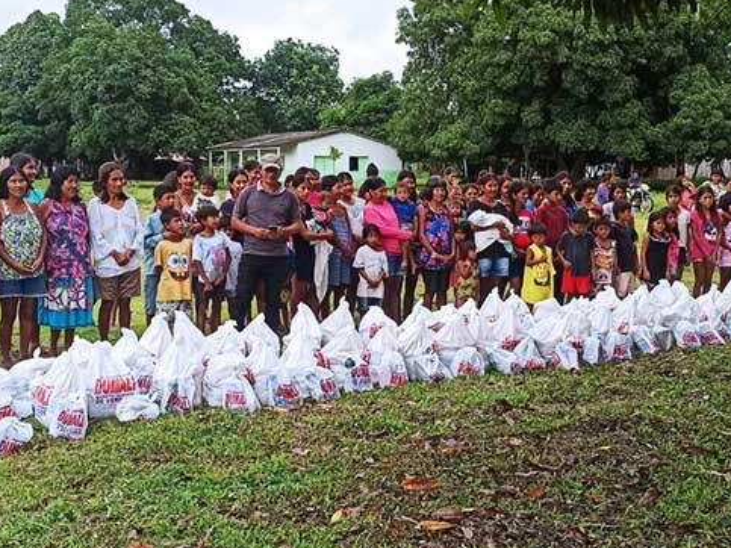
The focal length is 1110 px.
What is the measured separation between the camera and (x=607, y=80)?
32.4 meters

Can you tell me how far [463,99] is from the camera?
115ft

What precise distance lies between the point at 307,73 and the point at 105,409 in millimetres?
58411

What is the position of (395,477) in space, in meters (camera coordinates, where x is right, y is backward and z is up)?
(0.14, -4.97, -0.91)

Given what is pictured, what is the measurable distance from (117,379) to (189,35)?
53758mm

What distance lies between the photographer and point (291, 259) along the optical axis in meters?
8.51

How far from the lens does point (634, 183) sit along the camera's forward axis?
2854 cm

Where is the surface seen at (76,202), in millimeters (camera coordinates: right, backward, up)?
(-2060, -7865, 513)

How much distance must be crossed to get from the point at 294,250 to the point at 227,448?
3.60 meters

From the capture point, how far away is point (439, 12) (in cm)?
3490

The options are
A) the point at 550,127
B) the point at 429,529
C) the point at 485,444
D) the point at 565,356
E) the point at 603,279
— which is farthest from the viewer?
the point at 550,127

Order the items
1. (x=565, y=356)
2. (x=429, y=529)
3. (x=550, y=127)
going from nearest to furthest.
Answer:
(x=429, y=529) < (x=565, y=356) < (x=550, y=127)

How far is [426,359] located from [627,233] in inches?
136

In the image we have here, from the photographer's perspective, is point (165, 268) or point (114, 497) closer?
point (114, 497)

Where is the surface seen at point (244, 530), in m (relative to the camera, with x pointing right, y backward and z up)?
(-0.47, -4.32, -1.00)

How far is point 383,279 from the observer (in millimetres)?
9043

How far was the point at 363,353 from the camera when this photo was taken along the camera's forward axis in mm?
6892

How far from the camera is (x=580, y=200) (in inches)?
406

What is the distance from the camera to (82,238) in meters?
7.78

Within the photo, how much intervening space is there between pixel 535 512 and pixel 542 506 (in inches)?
3.4

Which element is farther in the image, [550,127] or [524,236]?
[550,127]

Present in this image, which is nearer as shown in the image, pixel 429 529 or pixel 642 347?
pixel 429 529

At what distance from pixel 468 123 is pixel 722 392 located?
28.6 metres
